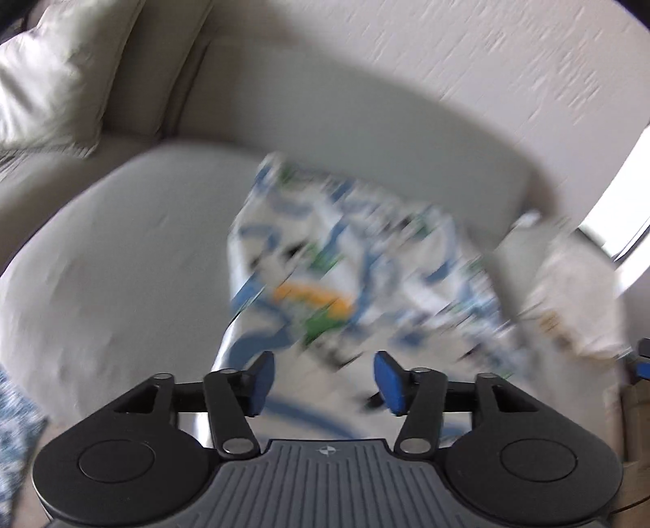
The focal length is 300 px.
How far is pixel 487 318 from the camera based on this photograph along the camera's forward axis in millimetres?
428

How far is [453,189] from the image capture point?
0.61 meters

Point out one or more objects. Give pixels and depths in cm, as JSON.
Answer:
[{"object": "patterned garment", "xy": [345, 260], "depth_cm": 43.7}, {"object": "beige sofa seat", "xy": [122, 252], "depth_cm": 31.8}]

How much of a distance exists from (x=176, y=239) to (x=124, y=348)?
0.17 meters

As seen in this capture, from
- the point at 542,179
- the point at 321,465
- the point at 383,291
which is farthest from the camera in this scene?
the point at 542,179

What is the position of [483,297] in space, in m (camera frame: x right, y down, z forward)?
(0.264, 0.026, 0.461)

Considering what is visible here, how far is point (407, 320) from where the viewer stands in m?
0.39

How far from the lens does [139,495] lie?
0.04 meters

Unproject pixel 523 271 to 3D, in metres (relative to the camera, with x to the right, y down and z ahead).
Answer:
(0.411, -0.024, 0.536)

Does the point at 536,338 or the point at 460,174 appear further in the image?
the point at 460,174

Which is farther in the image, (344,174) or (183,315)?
(344,174)

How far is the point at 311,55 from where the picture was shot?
0.51 m

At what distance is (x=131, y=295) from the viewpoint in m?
0.29

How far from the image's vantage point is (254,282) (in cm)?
35.2

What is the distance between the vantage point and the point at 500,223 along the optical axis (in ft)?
2.07

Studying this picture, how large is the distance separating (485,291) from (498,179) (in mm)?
300

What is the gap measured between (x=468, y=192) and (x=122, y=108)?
820 millimetres

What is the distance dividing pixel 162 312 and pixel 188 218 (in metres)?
0.17
